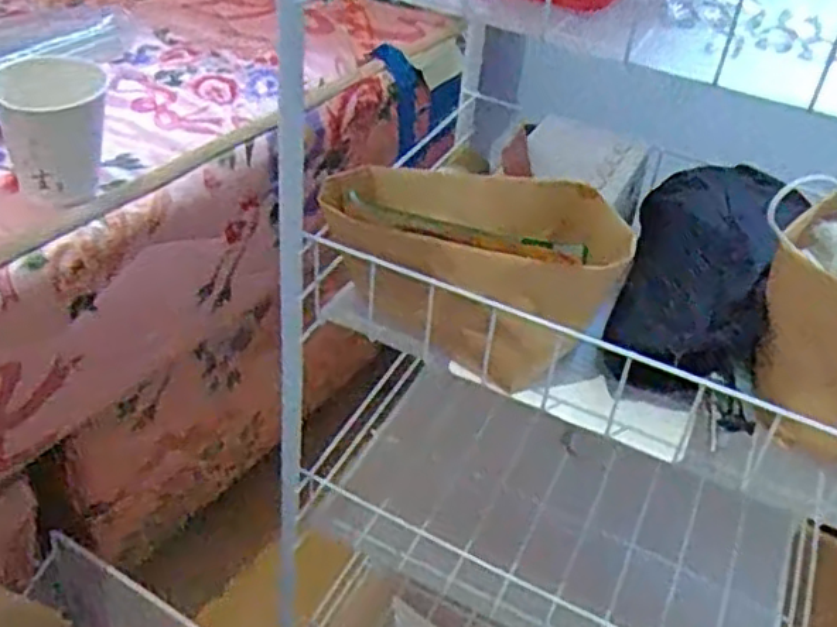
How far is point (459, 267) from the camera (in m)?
0.445
